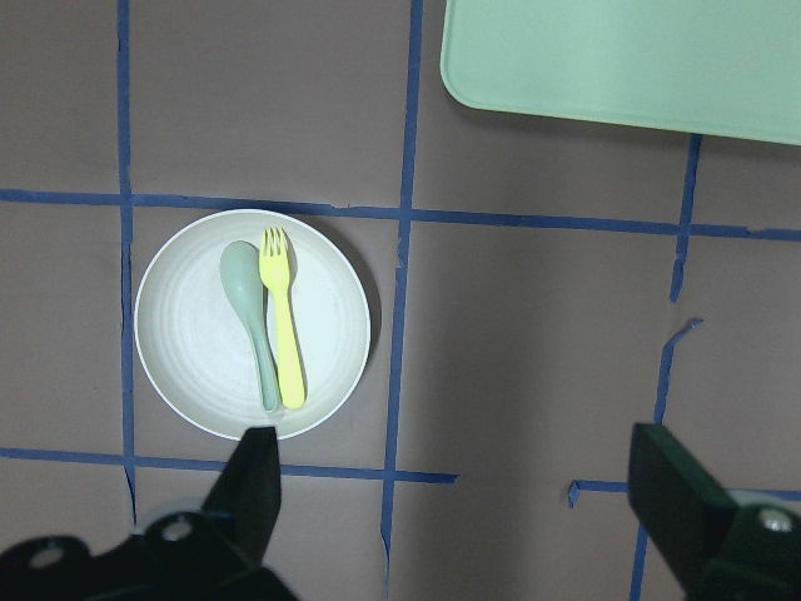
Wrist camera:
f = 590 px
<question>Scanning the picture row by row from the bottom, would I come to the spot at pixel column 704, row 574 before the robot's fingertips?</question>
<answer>Yes.</answer>
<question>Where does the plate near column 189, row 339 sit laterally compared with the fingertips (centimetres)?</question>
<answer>Left: 21.4 cm.</answer>
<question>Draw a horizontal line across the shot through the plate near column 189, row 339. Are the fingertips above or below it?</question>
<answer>Below.</answer>
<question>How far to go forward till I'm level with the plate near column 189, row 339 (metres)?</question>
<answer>0.343 m.</answer>
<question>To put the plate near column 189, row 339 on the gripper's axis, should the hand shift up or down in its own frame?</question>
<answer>Down.</answer>
